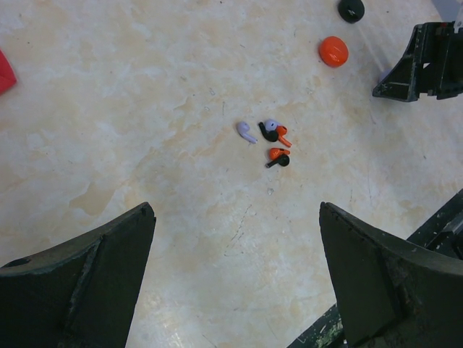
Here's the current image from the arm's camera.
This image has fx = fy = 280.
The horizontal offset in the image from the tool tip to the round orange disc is 15 centimetres right.
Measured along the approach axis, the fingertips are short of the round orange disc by 34 centimetres.
